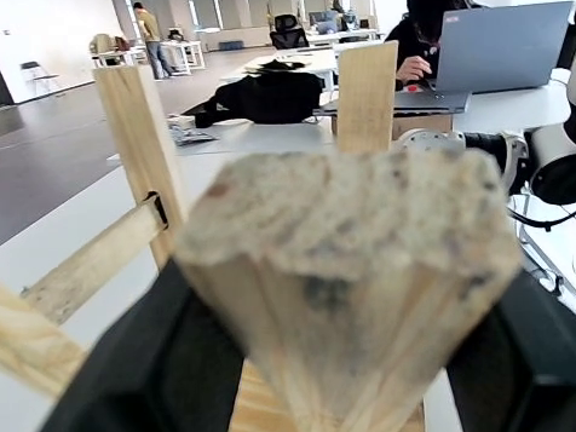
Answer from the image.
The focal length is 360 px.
The camera sees the point at (200, 329) at a depth of 0.06 m.
Between the point at (339, 362) and the point at (535, 161), the lens is nearest to the point at (339, 362).
Seen from the camera, the point at (240, 167) lies at a depth of 0.07 m.
